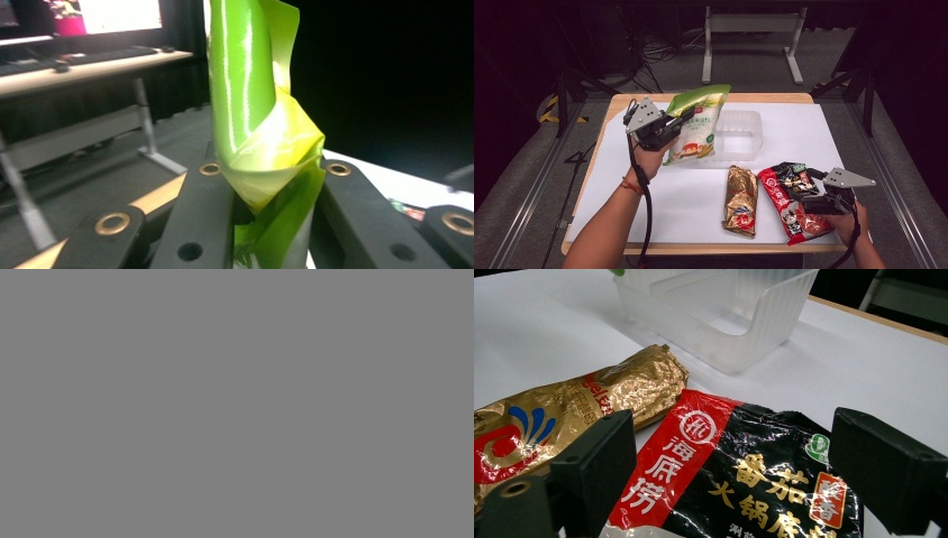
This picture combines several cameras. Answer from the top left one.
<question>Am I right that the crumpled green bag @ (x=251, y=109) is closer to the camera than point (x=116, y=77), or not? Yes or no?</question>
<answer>Yes.</answer>
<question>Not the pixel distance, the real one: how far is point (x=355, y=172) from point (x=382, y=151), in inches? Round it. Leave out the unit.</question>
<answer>44</answer>
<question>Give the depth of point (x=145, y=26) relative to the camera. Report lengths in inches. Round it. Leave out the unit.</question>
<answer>66</answer>
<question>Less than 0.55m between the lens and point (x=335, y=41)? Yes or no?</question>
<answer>No.</answer>
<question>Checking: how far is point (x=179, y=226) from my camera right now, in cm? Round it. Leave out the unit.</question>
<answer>6</answer>
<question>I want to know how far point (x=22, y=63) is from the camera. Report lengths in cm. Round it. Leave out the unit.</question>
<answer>129</answer>
